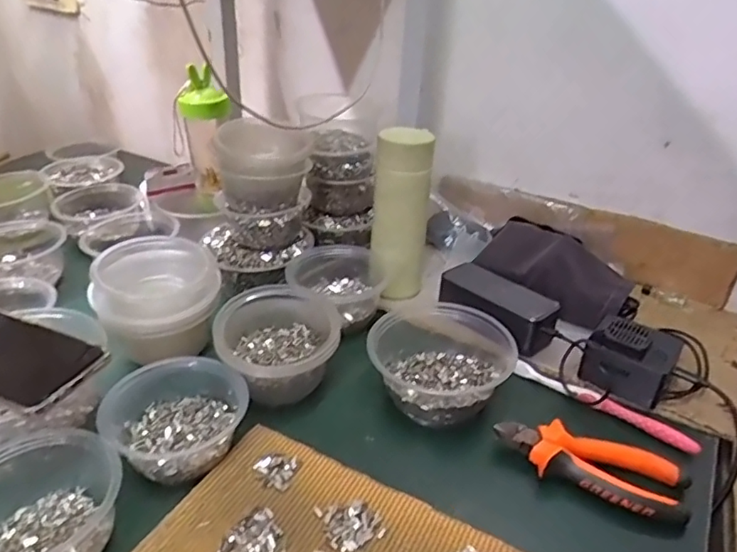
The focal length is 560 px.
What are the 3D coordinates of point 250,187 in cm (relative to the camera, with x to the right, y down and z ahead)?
(-13.3, -10.0, 62.9)

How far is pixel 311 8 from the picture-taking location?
0.826 meters

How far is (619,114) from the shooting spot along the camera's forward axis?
64.7 centimetres

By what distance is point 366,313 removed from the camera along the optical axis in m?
0.625

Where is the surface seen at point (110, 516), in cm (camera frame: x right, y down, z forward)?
(-19.1, 17.8, 41.4)

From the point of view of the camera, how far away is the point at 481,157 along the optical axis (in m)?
0.860

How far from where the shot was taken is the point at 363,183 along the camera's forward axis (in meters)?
0.722

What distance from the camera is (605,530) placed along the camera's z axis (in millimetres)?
473

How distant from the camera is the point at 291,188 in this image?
65.3 centimetres

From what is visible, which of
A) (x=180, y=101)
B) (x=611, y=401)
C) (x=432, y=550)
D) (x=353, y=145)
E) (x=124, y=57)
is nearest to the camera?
(x=432, y=550)

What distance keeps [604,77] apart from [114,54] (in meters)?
0.932

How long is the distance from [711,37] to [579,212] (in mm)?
234

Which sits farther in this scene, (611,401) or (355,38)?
(355,38)

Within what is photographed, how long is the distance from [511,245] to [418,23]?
0.286 m

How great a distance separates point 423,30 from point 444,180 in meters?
0.223

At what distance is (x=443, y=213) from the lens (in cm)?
78.8

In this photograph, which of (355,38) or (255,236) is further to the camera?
(355,38)

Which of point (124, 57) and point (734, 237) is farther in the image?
point (124, 57)

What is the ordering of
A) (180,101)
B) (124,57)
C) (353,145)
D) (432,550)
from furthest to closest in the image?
(124,57), (180,101), (353,145), (432,550)

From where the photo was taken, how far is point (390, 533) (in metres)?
0.412

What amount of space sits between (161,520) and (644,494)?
0.370 metres

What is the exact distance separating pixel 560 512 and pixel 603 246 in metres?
0.371

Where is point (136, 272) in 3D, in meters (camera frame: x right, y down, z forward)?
(-0.239, -0.003, 0.578)
